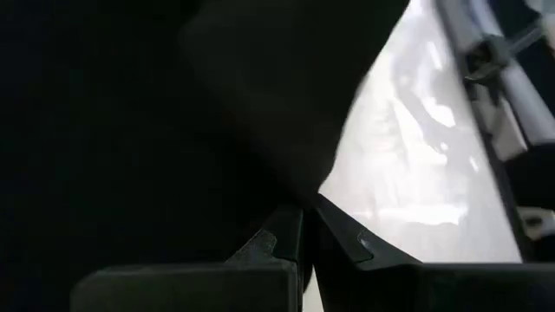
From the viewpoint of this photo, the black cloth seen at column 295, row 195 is 10 centimetres away.
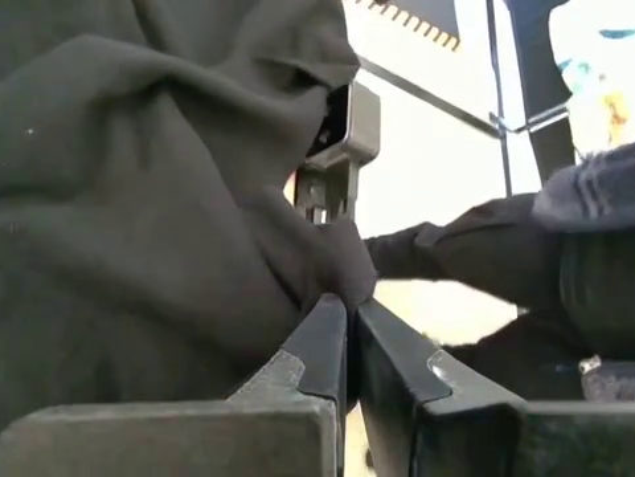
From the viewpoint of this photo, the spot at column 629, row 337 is 45 centimetres away.
